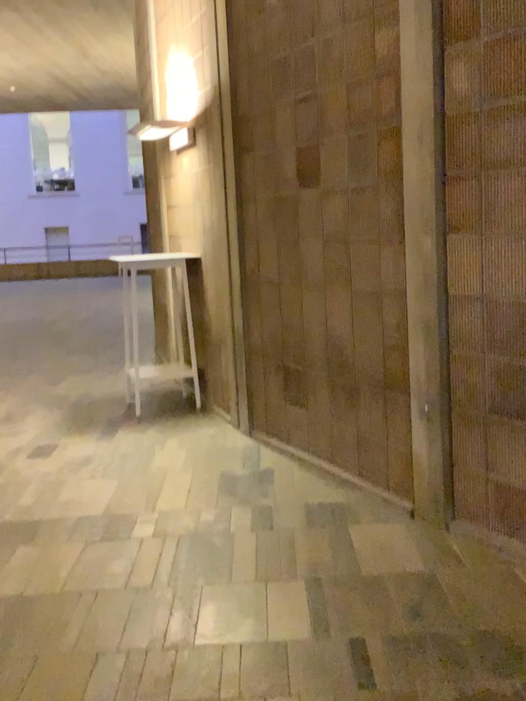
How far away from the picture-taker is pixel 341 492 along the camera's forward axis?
4215mm

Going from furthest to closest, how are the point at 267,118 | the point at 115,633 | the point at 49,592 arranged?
the point at 267,118, the point at 49,592, the point at 115,633

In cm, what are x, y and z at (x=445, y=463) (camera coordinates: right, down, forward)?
(81, 50, 351)

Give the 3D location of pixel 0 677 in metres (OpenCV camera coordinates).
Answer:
(-0.84, 1.05, 2.64)

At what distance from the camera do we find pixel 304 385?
450cm

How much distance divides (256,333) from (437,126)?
6.68ft

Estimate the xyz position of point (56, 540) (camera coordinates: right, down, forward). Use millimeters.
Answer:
(-950, 873, 3720)

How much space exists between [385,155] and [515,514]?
5.46 feet

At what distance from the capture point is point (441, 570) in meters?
3.24

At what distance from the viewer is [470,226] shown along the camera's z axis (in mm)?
3200

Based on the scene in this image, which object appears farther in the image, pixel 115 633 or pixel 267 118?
pixel 267 118

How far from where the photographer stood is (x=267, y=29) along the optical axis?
14.4 feet

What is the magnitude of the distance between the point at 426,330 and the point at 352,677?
4.96ft

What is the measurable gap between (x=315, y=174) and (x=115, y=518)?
2.03 m

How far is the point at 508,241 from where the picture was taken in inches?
120

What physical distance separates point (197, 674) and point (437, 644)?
2.62ft

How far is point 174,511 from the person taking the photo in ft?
13.3

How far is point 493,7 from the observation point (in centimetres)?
294

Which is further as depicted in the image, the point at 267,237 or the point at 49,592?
the point at 267,237

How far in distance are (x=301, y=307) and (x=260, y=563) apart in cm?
155

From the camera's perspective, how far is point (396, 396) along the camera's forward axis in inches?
147

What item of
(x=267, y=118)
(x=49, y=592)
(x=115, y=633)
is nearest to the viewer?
(x=115, y=633)
